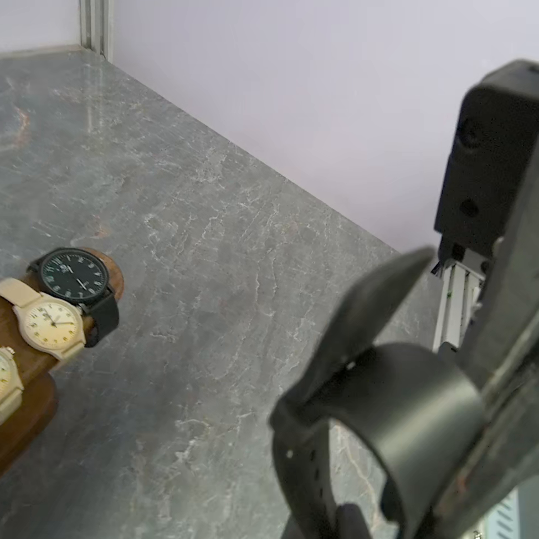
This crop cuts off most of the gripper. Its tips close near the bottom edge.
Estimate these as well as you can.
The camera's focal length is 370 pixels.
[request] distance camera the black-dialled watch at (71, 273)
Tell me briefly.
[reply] Roughly 25cm from the viewpoint.
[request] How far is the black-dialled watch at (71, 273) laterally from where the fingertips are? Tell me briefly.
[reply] Close to 17cm to the left.
